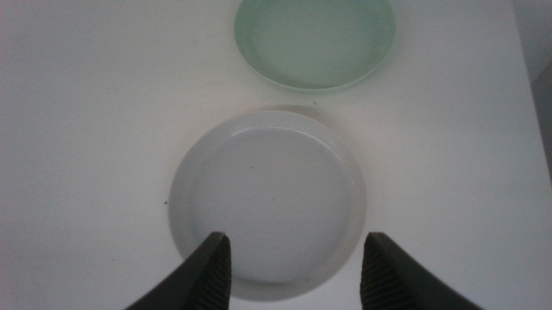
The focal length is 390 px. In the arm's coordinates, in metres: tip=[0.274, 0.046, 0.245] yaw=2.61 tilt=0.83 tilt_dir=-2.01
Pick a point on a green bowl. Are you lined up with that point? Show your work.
Green bowl: pixel (315, 39)
Spot straight below the gripper: below the picture
Gap right in the picture ≈ 0.013 m
Gap up in the picture ≈ 0.301 m
Picture right, in the arm's axes = (cos(yaw), sin(yaw)) = (cos(2.61), sin(2.61)) = (-0.862, 0.507)
Picture up, in the arm's axes = (-sin(yaw), cos(yaw)) = (-0.507, -0.862)
Move = gap right · picture right + gap up · picture up = 0.013 · (-0.862, 0.507) + 0.301 · (-0.507, -0.862) = (-0.164, -0.253) m
New position = tip + move = (0.274, 0.046) + (-0.164, -0.253) = (0.110, -0.207) m
Distance to move = √((-0.164)² + (-0.253)²) = 0.302 m
Lined up (within 0.02 m)? 0.302 ≥ 0.02, so no
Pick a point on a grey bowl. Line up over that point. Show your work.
Grey bowl: pixel (266, 202)
Spot straight below the gripper: below the picture
Gap right in the picture ≈ -0.040 m
Gap up in the picture ≈ 0.104 m
Picture right, in the arm's axes = (cos(yaw), sin(yaw)) = (cos(2.61), sin(2.61)) = (-0.862, 0.507)
Picture up, in the arm's axes = (-sin(yaw), cos(yaw)) = (-0.507, -0.862)
Move = gap right · picture right + gap up · picture up = -0.040 · (-0.862, 0.507) + 0.104 · (-0.507, -0.862) = (-0.018, -0.110) m
New position = tip + move = (0.274, 0.046) + (-0.018, -0.110) = (0.256, -0.064) m
Distance to move = √((-0.018)² + (-0.110)²) = 0.111 m
Lined up to begin with (within 0.02 m)? 0.111 ≥ 0.02, so no
